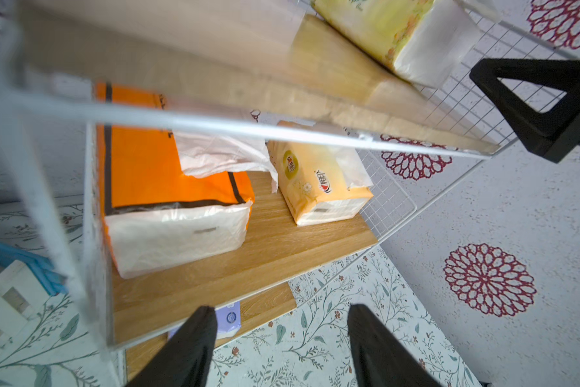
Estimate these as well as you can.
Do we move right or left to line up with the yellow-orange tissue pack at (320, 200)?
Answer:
Right.
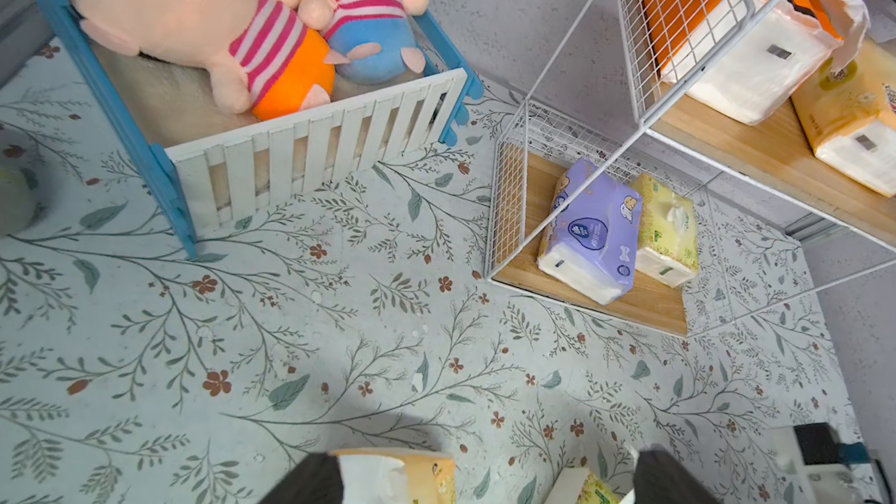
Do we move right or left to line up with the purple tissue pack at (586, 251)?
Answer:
Right.
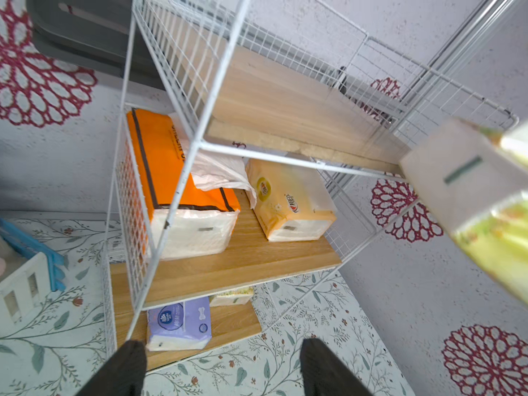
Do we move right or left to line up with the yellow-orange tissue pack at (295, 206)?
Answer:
Right.
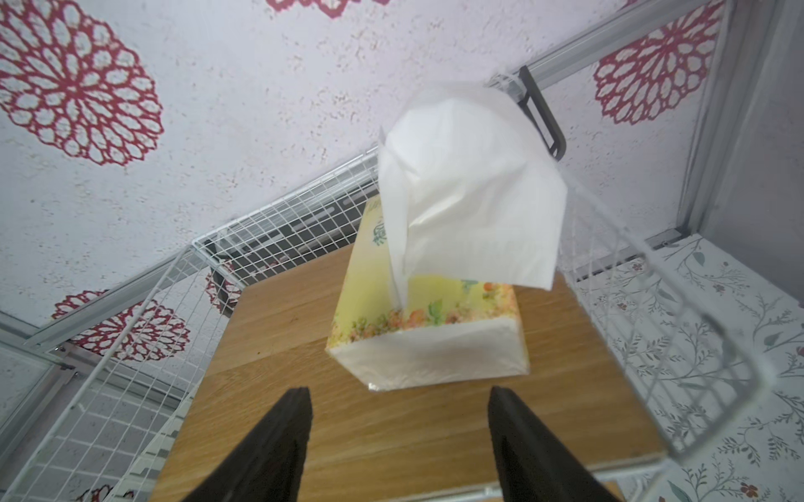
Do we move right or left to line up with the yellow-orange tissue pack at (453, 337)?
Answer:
Right.
